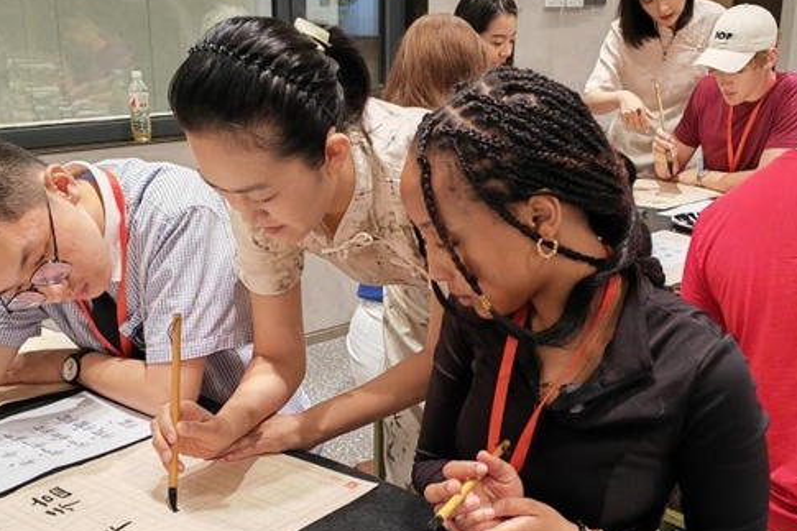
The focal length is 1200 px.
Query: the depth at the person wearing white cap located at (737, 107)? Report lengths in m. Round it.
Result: 3.4 m.
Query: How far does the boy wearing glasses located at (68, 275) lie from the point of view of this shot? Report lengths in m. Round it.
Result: 1.7 m.
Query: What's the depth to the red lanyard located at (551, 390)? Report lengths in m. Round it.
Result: 1.4 m.
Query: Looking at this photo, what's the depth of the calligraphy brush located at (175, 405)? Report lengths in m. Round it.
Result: 1.6 m.
